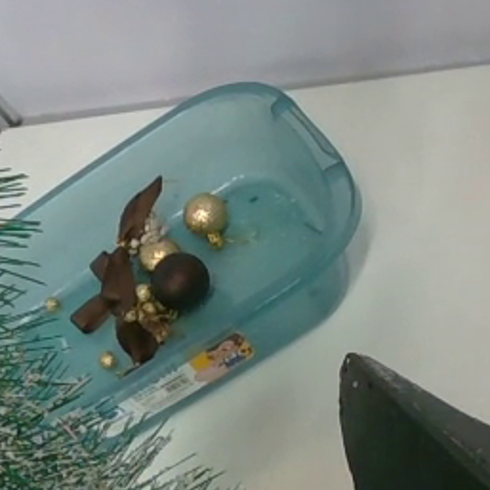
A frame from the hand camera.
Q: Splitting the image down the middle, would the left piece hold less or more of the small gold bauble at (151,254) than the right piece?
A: more
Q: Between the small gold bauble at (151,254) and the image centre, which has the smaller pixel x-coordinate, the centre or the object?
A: the object
